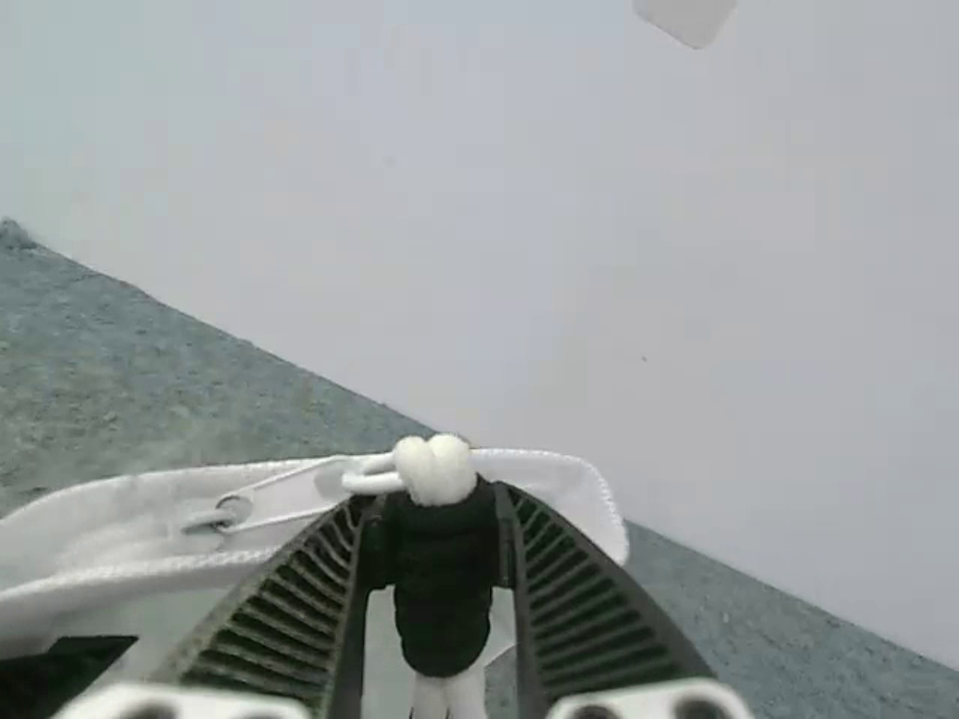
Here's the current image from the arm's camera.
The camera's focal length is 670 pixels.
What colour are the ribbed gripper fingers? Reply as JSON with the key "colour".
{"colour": "black"}
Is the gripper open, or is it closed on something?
Closed on something
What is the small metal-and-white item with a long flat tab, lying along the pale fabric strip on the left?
A zipper pull
Give me the range from the camera to the thing @ (x=433, y=468). Round it.
It's roughly 13 centimetres from the lens.
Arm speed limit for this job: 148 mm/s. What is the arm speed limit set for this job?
The arm speed limit is 148 mm/s.
